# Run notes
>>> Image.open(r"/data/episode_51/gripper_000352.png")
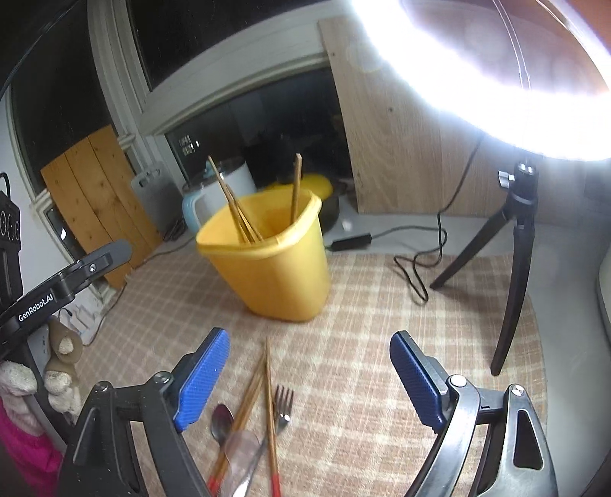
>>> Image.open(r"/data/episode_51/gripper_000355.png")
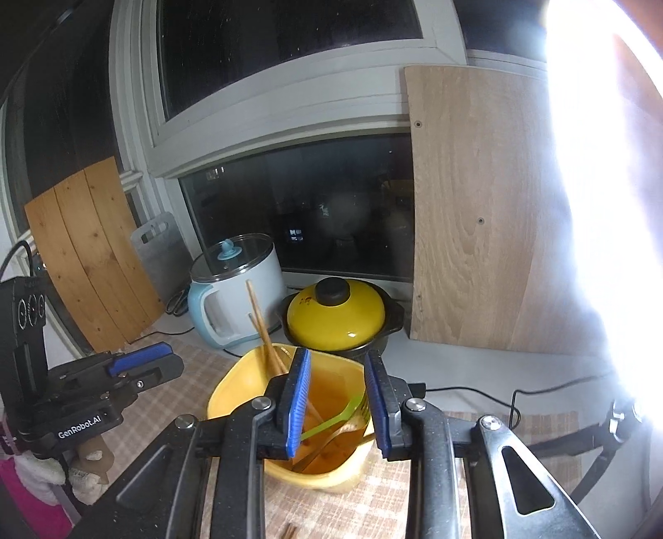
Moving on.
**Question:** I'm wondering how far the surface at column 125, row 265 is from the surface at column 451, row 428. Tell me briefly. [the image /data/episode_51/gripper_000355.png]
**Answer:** About 69 cm, straight-line.

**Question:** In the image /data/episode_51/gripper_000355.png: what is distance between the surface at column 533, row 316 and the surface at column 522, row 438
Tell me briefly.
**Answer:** About 18 cm, straight-line.

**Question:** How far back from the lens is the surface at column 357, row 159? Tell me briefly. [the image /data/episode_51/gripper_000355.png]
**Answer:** Somewhere near 40 cm.

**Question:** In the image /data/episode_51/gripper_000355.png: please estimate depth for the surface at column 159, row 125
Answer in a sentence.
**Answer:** It's roughly 42 cm from the lens.

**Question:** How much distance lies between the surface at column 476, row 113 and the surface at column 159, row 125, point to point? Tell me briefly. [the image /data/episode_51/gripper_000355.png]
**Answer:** Looks like 66 cm.

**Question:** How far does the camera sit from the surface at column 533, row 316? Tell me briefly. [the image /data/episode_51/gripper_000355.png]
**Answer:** Approximately 30 cm.

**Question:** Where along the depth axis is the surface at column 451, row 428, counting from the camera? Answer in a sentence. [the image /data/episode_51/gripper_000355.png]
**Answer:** That's 7 cm.

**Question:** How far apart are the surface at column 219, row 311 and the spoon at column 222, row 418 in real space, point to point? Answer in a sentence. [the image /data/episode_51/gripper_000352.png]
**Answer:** My estimate is 19 cm.

